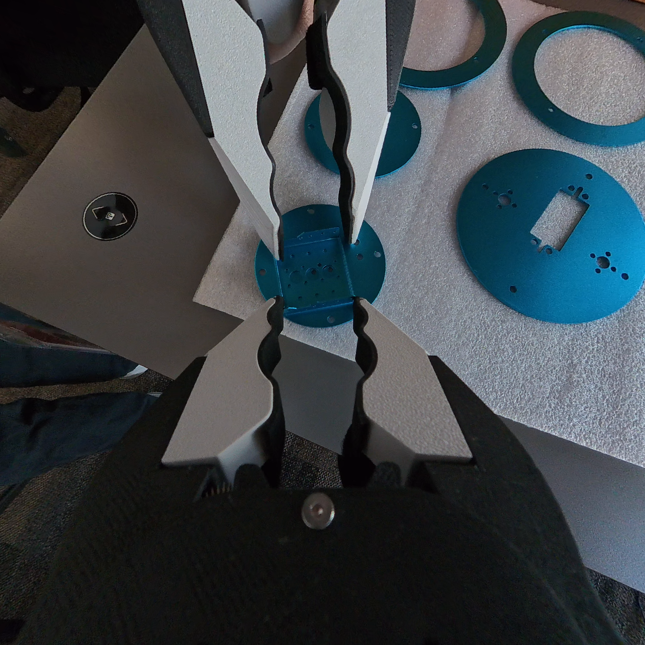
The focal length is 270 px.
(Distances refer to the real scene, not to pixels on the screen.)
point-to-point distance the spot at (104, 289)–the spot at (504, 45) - 0.326 meters.
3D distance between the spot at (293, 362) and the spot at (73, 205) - 0.179 meters.
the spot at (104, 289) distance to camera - 0.167 meters.
